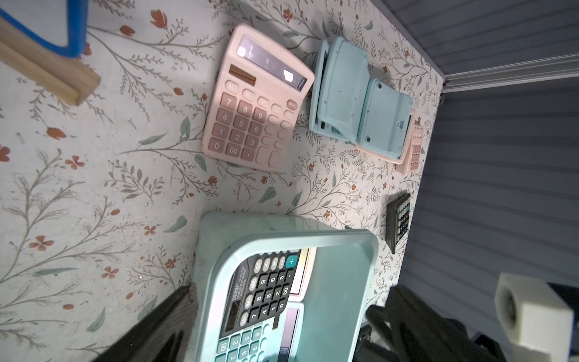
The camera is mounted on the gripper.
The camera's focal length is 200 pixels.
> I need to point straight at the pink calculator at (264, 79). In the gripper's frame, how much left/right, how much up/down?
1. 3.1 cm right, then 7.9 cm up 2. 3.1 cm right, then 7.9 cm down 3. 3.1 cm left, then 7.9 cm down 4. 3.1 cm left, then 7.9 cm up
4
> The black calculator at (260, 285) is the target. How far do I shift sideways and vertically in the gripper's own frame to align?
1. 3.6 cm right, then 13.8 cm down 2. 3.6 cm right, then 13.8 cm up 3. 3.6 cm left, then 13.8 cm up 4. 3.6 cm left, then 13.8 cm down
4
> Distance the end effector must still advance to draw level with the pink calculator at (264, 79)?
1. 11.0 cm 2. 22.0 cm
2
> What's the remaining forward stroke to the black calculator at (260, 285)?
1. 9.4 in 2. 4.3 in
2
